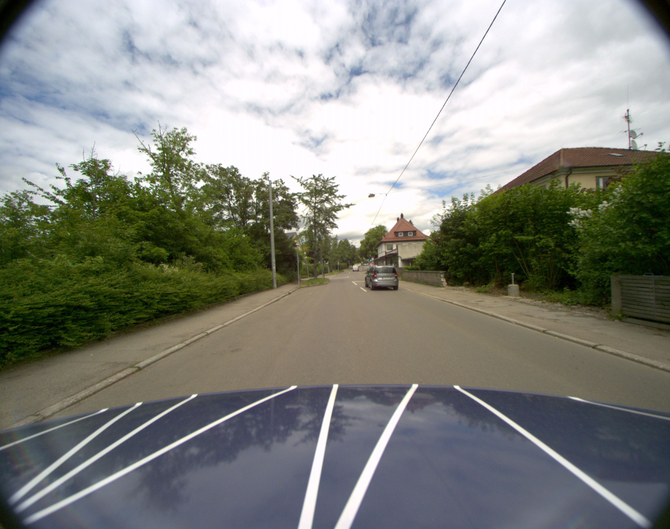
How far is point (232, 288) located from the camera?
12.0 metres

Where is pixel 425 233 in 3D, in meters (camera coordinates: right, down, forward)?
(18.80, -7.01, 49.72)

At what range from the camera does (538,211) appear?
10.8 metres

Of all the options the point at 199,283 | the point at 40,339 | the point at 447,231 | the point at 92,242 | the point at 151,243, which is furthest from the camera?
the point at 447,231

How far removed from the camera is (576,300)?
26.2 feet

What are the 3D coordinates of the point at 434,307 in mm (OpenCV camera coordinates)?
(3765, 1558, 9015)

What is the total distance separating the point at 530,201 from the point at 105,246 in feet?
50.7

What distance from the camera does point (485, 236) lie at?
44.6 ft

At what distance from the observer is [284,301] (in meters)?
13.4

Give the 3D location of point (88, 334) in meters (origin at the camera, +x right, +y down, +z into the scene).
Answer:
(-5.40, 1.47, 5.14)

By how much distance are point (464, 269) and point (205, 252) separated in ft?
47.7

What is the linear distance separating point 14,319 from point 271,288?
1577 cm

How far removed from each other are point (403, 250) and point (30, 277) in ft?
111

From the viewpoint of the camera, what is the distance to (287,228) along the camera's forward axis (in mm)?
27726

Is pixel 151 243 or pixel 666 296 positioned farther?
pixel 151 243

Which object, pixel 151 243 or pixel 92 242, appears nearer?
pixel 92 242

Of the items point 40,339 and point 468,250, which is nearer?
point 40,339

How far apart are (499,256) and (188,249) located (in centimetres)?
1572

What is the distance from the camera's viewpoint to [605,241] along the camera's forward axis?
538 centimetres

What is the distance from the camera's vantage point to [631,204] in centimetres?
489

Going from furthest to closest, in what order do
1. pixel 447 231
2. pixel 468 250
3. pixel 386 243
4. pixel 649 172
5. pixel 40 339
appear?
1. pixel 386 243
2. pixel 447 231
3. pixel 468 250
4. pixel 649 172
5. pixel 40 339

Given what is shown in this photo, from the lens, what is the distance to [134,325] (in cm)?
636

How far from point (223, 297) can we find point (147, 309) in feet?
15.0
